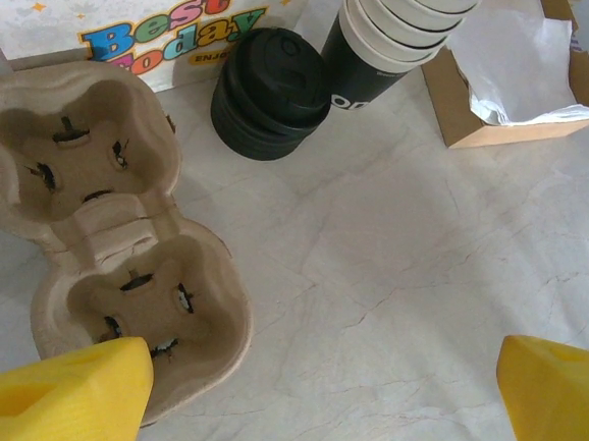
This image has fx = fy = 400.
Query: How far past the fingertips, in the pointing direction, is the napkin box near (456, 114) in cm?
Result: ~35.7 centimetres
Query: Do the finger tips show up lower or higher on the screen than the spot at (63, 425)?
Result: Higher
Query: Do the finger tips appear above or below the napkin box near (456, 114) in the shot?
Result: Below
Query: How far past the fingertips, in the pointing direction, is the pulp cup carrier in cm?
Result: ~13.3 centimetres
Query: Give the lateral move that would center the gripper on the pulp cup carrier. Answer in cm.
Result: 11.5 centimetres left
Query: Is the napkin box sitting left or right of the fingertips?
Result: Right
